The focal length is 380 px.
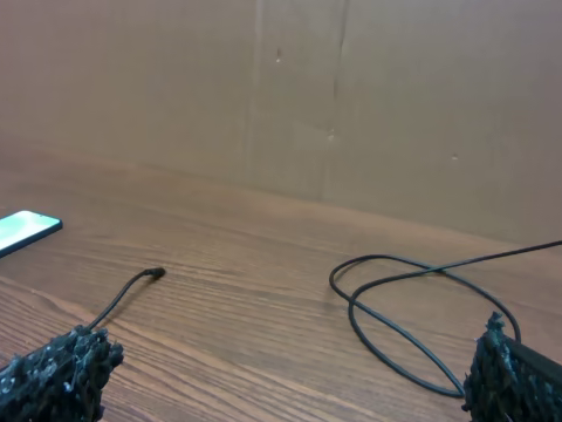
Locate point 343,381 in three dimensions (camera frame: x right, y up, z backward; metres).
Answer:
(0.053, -0.143, -0.317)

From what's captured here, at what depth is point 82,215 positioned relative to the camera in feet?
1.831

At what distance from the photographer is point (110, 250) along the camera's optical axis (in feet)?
1.567

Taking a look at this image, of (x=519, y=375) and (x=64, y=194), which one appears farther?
(x=64, y=194)

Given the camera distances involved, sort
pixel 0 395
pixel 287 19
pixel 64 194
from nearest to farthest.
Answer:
1. pixel 0 395
2. pixel 287 19
3. pixel 64 194

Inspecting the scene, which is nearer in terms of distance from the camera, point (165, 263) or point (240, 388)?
point (240, 388)

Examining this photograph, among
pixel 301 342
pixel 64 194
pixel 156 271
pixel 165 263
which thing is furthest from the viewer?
pixel 64 194

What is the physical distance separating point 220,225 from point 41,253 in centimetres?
22.2

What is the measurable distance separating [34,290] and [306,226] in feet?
1.134

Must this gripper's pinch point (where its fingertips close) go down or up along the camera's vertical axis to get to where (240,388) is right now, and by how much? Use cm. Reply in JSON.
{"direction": "down", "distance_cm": 10.8}

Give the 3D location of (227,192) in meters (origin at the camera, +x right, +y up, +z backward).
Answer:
(-0.092, 0.032, -0.668)

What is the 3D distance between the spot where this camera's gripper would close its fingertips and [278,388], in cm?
23.9

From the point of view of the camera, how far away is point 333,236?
551 mm

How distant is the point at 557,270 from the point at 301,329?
1.250 ft

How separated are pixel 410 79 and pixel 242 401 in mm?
475

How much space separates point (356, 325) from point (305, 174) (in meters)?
0.335

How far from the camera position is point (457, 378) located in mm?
327

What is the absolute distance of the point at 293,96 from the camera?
2.025 feet

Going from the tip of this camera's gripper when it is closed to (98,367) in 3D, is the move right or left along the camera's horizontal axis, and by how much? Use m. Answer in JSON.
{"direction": "left", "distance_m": 0.047}

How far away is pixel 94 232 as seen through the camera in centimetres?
51.4

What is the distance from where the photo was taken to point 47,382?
0.074 metres

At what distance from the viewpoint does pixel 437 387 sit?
0.313 metres

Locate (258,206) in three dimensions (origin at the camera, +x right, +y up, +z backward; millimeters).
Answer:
(-37, 7, -624)

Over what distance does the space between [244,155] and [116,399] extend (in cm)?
46.7

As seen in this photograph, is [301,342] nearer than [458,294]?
Yes

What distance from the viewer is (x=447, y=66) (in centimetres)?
52.2

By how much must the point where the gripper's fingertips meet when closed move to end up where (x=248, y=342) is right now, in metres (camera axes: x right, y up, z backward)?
(-0.032, -0.087, -0.256)
